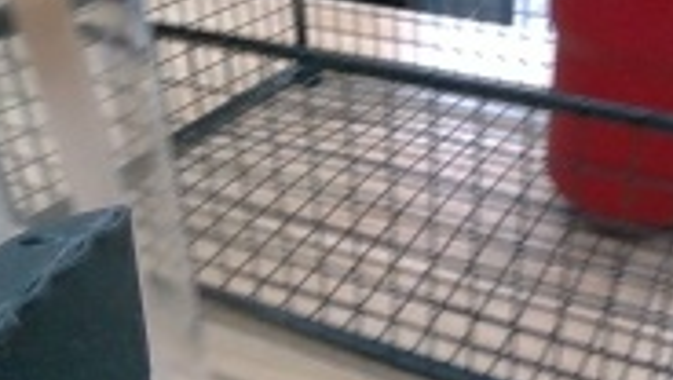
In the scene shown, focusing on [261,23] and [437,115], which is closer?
[437,115]

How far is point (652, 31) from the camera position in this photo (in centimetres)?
25.1

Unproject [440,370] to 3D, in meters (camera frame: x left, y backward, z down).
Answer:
(-0.034, -0.251, 0.058)

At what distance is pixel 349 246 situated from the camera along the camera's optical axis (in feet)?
1.07

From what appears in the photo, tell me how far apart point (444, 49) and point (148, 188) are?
399 mm

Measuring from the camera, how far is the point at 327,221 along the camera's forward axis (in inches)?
13.65

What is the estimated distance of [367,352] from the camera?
26.5 cm

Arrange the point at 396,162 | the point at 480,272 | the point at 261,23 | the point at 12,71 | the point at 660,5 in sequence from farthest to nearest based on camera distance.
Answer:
the point at 261,23, the point at 396,162, the point at 480,272, the point at 660,5, the point at 12,71

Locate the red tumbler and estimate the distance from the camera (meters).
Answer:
(663, 27), 0.249 meters

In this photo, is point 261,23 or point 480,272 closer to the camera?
point 480,272

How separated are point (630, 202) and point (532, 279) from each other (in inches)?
1.87

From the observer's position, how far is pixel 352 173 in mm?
381

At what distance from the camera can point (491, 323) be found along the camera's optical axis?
27.2 cm

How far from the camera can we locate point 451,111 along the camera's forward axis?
1.429 ft

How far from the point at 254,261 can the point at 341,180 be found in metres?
0.07

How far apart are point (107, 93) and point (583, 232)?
0.23 metres

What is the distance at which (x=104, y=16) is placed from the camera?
0.14 m

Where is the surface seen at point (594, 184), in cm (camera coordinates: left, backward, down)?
(-9.8, -29.1, -0.2)
